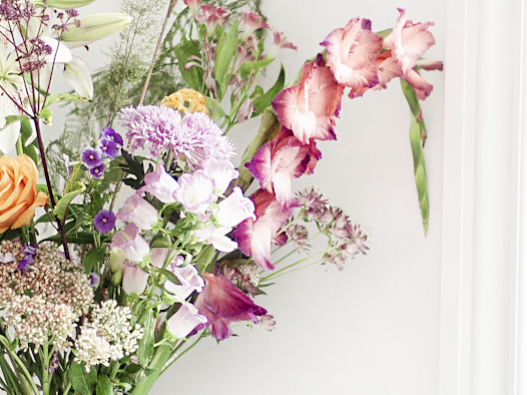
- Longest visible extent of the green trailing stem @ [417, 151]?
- About 0.15m
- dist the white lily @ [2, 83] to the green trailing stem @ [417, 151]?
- About 0.41m
